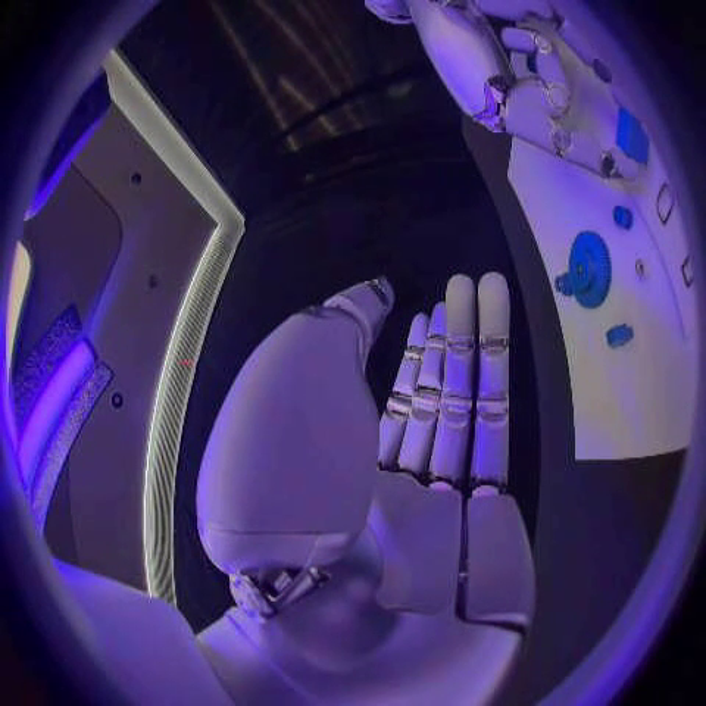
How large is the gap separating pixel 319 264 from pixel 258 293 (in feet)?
1.355

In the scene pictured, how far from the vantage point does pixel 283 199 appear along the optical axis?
4.406 feet

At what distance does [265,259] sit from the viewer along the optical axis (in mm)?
1135

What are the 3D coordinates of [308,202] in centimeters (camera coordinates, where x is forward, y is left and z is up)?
(117.0, 31.7, 80.2)

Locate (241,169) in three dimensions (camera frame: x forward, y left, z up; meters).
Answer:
(1.241, 0.955, 1.225)

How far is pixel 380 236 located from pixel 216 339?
1089 millimetres

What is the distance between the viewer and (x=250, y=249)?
1273 mm

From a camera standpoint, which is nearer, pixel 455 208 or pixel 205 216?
pixel 455 208

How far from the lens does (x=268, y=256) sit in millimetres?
1132

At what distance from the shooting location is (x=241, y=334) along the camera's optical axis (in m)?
0.993

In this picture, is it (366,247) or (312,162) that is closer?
(366,247)

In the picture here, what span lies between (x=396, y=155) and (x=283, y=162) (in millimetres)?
848

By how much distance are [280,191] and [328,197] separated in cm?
57.2

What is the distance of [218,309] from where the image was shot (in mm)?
1194

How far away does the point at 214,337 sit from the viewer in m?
1.107

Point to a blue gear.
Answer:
(589,269)

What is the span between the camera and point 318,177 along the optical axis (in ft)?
4.058

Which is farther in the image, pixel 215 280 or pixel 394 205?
pixel 215 280
